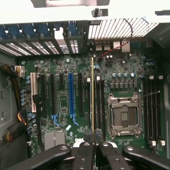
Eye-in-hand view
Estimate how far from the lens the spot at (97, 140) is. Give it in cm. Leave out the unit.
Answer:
12.7
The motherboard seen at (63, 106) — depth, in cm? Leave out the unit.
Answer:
31.1
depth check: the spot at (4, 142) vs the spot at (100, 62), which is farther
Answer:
spot at (100, 62)
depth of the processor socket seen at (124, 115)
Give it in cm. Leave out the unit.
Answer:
31.0
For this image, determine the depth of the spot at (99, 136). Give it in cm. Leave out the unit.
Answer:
13.6
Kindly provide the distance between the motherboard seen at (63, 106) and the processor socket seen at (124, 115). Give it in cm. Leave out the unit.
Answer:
13.7
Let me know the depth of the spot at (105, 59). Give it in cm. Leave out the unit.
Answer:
31.2
